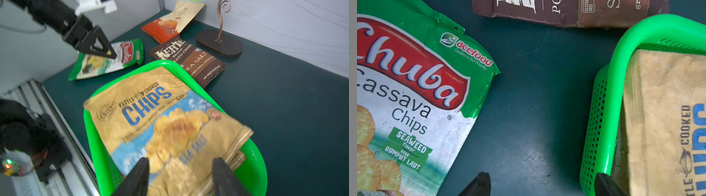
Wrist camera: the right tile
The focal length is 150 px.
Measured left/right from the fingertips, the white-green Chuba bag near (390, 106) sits 6.8 in left.
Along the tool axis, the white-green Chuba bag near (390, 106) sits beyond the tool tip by 3.3 in.
